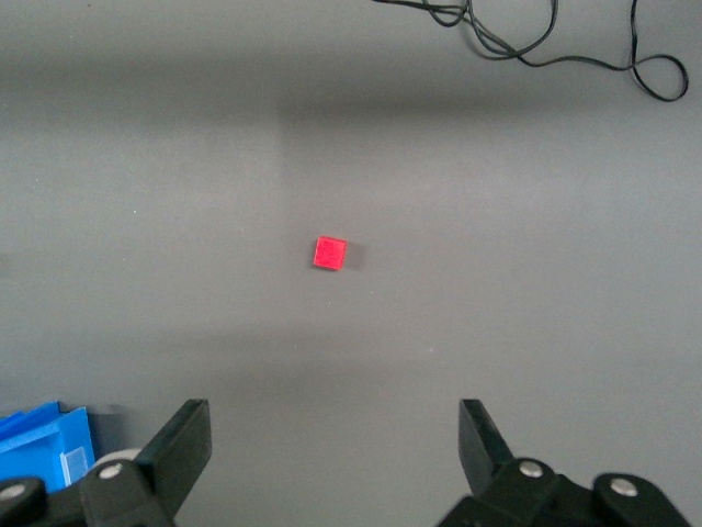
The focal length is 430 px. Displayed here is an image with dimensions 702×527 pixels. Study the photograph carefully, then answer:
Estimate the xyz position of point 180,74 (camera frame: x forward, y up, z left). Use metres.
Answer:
(0.568, 0.258, 0.234)

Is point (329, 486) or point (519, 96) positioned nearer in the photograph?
point (519, 96)

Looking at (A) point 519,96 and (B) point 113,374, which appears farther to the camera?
(B) point 113,374

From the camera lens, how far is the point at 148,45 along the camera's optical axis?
1.857 feet

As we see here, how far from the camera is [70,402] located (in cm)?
63.5

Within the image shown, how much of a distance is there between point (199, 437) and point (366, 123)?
1.615 ft

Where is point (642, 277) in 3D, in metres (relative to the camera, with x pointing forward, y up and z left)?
(0.570, -0.016, -0.391)

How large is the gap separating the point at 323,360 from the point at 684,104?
23.04 inches

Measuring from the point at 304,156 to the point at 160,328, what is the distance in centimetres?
32.3

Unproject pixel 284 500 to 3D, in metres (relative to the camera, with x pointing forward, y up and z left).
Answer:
(0.637, -0.355, 0.105)

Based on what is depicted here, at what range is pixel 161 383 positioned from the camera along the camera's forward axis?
62.4cm

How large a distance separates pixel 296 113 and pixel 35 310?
18.88 inches

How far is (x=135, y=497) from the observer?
0.097 metres

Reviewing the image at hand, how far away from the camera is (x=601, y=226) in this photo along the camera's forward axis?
56.4cm

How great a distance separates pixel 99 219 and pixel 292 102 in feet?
1.049

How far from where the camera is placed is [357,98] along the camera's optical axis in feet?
1.838

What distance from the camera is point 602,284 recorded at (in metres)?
0.574

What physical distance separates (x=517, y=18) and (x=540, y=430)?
560mm

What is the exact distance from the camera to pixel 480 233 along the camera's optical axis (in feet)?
1.882

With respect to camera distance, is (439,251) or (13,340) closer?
(439,251)

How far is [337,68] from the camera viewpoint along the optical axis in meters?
0.557
